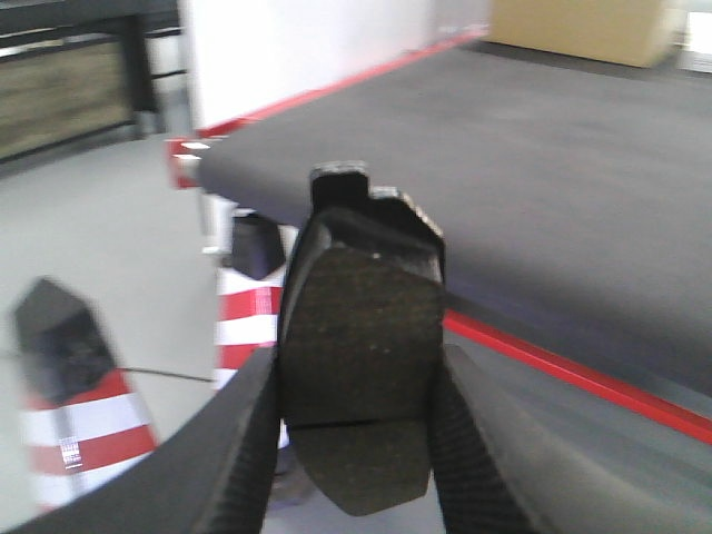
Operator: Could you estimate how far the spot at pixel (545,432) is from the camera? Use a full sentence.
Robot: The picture puts the spot at pixel (545,432) at a depth of 85 mm.
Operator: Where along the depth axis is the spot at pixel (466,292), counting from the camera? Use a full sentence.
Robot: The spot at pixel (466,292) has a depth from the camera of 672 mm.
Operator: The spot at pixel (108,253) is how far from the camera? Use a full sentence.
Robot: The depth of the spot at pixel (108,253) is 2189 mm.
